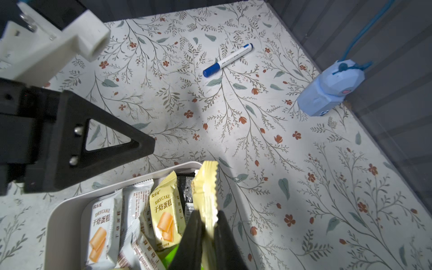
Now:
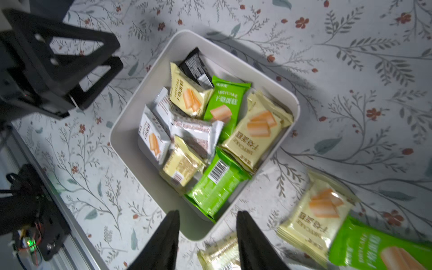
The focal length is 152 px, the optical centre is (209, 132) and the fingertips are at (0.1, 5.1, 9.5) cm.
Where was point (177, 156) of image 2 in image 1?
out of view
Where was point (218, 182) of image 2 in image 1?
out of view
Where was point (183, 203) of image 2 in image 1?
out of view
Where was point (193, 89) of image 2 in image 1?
[175, 220]
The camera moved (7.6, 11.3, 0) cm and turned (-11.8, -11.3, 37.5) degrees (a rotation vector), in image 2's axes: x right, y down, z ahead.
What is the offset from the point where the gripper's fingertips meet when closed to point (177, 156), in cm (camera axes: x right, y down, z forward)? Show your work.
Same point in image 1: out of view, so can't triangulate
Depth by eye ≈ 19.4 cm
Right of the camera ≈ -4.0 cm
Down from the camera ≈ 2.9 cm
Offset = (right, down, depth) − fingertips = (-4.0, 2.9, 19.4) − (0.1, 5.1, 9.5) = (-4.1, -2.2, 9.9) cm
Would the fingertips close on that exact spot? no
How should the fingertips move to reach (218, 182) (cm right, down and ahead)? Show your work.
Same point in image 1: out of view, so can't triangulate
Depth by eye ≈ 18.2 cm
Right of the camera ≈ 1.1 cm
Down from the camera ≈ 5.6 cm
Offset = (right, down, depth) − fingertips = (1.1, 5.6, 18.2) − (0.1, 5.1, 9.5) = (1.0, 0.5, 8.7) cm
Would the fingertips close on that exact spot? no
